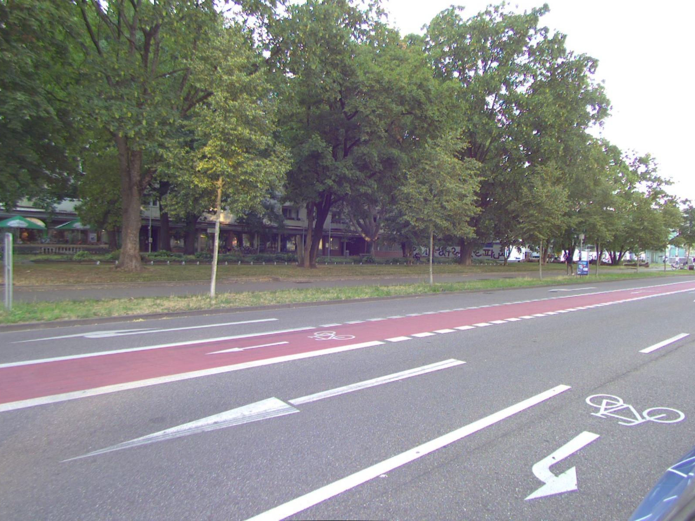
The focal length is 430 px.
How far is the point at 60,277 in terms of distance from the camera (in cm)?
1444

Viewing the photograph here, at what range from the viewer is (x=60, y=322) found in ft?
28.3

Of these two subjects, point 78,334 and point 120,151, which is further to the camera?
point 120,151

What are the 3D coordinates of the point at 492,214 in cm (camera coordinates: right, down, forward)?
(942, -287, 2836)

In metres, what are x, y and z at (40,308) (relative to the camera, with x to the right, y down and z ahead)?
(-6.70, 1.01, 9.25)

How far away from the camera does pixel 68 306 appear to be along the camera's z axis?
10.2 m

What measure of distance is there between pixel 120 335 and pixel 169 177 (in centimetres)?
606

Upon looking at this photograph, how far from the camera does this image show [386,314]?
1082 cm

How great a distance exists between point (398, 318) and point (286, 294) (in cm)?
518

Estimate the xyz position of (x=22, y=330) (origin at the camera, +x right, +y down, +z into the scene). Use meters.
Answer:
(-6.19, 1.28, 8.05)

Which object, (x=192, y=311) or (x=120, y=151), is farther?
(x=120, y=151)

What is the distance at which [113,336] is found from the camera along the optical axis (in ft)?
24.9

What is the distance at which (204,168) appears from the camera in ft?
38.8

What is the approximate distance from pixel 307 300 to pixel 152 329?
17.4 feet

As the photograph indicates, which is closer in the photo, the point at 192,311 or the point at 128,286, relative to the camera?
the point at 192,311

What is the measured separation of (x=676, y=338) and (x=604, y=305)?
5638 millimetres

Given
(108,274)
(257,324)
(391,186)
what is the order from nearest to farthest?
(257,324)
(108,274)
(391,186)

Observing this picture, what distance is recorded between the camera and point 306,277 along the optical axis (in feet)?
64.7

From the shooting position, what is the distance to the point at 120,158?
57.8 ft

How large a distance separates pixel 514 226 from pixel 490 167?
654cm

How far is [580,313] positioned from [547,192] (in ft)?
50.9

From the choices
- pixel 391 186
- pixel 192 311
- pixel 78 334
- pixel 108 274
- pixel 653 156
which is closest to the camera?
pixel 78 334

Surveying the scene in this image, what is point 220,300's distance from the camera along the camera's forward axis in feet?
38.4
